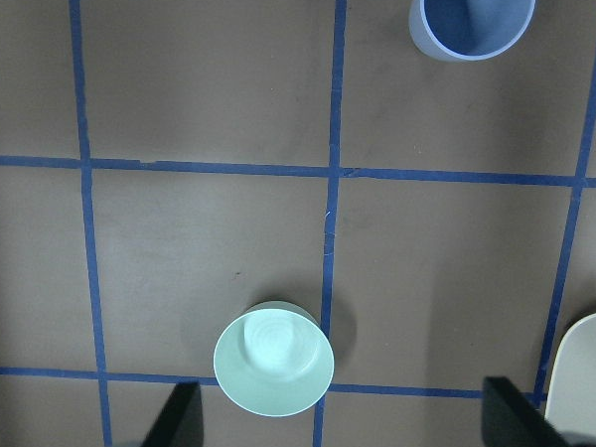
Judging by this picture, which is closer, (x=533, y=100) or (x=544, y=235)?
(x=533, y=100)

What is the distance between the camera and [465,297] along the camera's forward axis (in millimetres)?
472

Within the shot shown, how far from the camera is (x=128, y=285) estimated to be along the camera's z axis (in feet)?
1.61

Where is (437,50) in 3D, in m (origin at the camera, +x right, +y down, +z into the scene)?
(0.101, -0.126, 0.330)

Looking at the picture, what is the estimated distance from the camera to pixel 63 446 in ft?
1.80

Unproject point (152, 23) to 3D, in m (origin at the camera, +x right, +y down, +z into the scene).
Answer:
(-0.133, -0.183, 0.420)

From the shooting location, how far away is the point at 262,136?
0.44 meters

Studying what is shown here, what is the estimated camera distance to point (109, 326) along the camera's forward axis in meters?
0.50

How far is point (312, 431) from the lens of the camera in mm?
524

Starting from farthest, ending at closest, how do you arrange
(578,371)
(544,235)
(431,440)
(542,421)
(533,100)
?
(431,440)
(578,371)
(544,235)
(533,100)
(542,421)

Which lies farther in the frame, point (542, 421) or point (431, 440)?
point (431, 440)

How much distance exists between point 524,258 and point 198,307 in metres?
0.34

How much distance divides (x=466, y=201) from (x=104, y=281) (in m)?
0.38

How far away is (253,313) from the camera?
48.9 cm

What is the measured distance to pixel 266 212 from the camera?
46.0 cm

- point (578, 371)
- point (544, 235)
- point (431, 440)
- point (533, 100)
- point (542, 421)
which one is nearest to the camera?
point (542, 421)

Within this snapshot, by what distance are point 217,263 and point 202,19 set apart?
235 mm

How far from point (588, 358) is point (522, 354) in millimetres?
67

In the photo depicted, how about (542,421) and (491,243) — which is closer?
(542,421)

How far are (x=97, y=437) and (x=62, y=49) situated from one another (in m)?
0.43

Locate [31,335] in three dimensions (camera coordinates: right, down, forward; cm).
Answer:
(-29.3, 12.3, 51.1)

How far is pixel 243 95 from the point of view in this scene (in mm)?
432

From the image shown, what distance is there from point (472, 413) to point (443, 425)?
35mm
